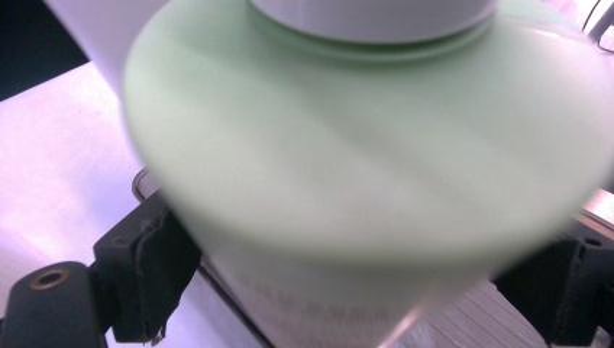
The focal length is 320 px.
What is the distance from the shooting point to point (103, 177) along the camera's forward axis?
0.263 metres

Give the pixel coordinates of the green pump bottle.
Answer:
[362, 167]

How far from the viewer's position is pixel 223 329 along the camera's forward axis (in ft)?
0.637

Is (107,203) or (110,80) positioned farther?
(110,80)

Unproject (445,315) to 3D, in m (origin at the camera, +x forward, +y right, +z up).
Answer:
(0.198, 0.089, -0.089)

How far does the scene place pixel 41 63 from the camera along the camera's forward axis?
36.3cm

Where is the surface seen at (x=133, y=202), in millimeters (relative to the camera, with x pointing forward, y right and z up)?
(248, -136, -22)

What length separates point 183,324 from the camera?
0.644ft

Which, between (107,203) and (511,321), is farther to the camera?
(107,203)

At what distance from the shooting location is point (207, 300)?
0.670 feet

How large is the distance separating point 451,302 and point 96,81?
39.2cm

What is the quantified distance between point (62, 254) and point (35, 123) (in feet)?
0.517

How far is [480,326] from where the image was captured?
0.195 m

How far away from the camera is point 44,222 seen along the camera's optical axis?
238mm

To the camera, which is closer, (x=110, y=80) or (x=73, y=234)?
(x=73, y=234)

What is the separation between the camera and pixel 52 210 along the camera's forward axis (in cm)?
24.4

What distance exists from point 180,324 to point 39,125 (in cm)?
24.8

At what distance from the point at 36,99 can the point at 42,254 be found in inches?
7.42
